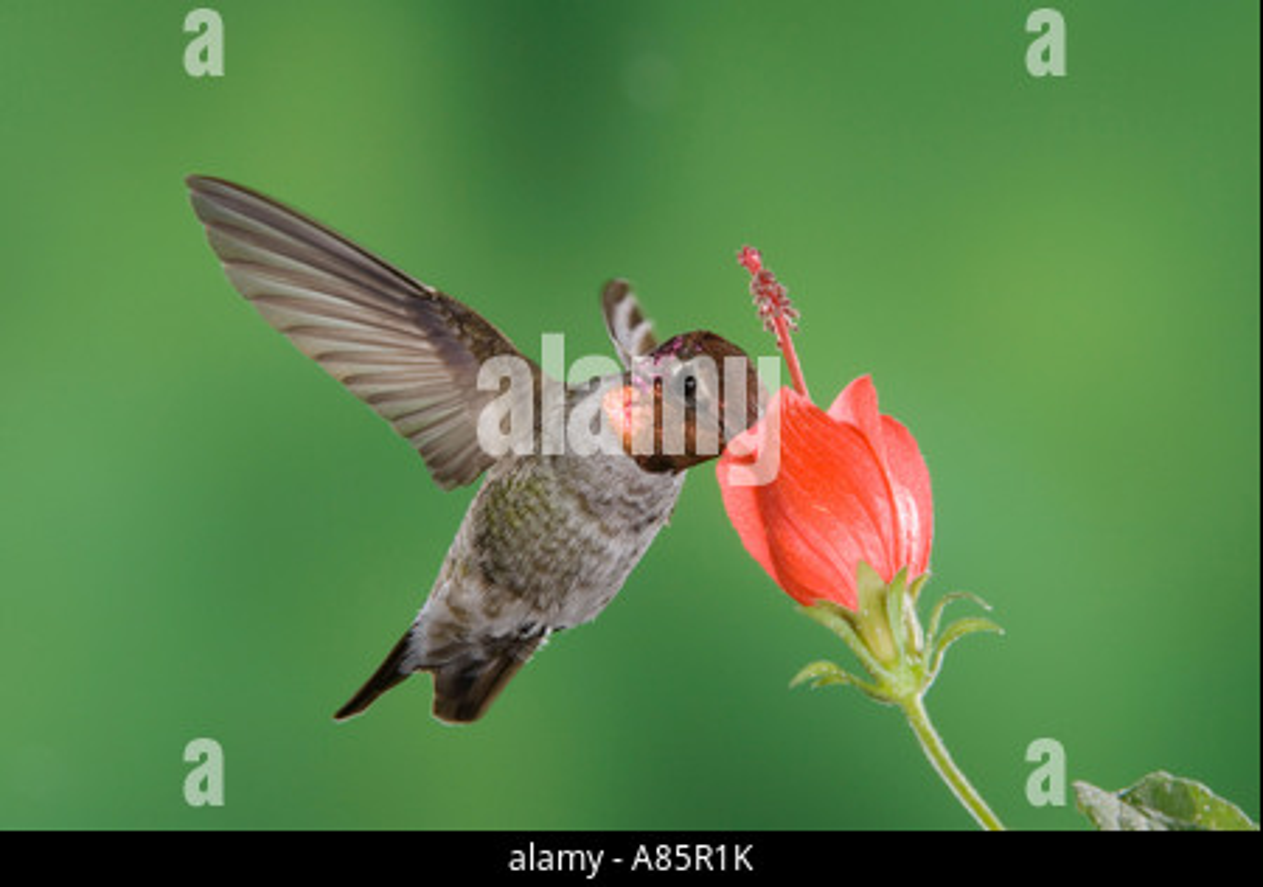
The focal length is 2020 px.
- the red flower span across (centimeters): 3
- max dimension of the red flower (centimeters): 5
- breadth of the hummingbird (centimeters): 8
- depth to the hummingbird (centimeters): 34
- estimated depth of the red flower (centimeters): 27
